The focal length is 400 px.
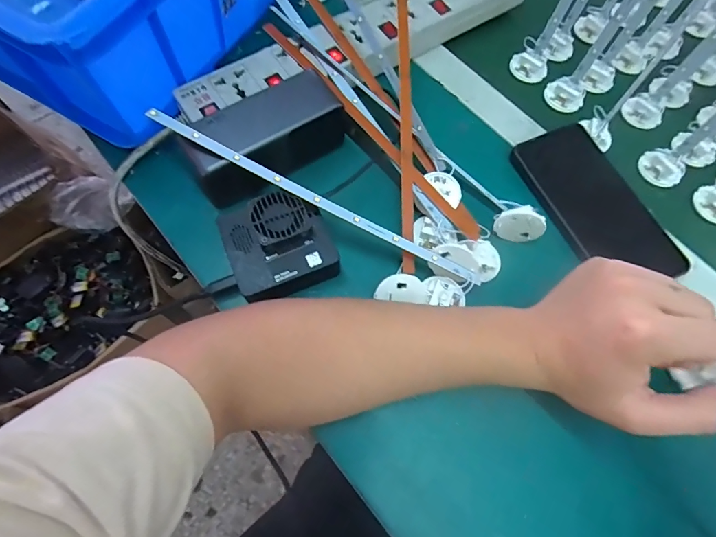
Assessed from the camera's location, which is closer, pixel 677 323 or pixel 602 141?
pixel 677 323

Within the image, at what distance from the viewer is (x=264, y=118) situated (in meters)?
0.317

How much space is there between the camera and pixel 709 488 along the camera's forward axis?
10.30 inches

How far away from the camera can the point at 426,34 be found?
0.395 m

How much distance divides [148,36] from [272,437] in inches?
35.09

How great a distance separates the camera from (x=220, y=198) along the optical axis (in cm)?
33.8

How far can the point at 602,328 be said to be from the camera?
22.1 cm

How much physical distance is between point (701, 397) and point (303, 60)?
0.376m

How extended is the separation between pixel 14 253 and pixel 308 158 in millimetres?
886

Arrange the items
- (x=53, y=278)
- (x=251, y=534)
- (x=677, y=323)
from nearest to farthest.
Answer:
(x=677, y=323)
(x=251, y=534)
(x=53, y=278)

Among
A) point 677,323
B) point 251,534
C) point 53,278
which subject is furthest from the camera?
point 53,278

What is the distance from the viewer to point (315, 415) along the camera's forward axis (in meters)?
0.250

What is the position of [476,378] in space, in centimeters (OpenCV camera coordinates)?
(7.8, 7.2, 26.3)

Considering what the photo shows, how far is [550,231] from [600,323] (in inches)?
5.44

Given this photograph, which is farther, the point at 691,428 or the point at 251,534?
the point at 251,534

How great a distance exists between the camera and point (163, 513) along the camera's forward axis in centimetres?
18.6

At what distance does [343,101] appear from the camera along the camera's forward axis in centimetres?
33.5

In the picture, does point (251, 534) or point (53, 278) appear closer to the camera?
point (251, 534)

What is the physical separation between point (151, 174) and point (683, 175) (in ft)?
1.630

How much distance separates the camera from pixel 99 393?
19.3cm

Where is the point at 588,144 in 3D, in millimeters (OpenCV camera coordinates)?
(213, -115, 370)

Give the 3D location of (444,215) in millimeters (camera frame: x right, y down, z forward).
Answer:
(70, -43, 326)

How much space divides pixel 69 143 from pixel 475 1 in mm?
1577
